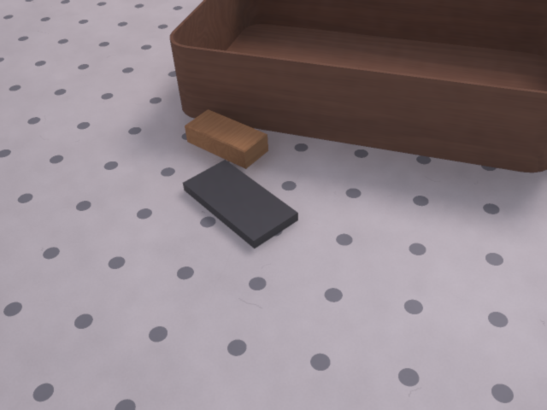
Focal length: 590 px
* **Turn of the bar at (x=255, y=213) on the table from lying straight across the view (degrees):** 49°
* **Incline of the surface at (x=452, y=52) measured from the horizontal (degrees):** 0°
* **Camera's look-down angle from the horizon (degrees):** 42°
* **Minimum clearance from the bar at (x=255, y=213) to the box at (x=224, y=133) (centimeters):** 0.5cm
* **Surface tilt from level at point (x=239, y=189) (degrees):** 0°
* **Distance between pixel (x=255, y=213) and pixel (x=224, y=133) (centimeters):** 6.9cm
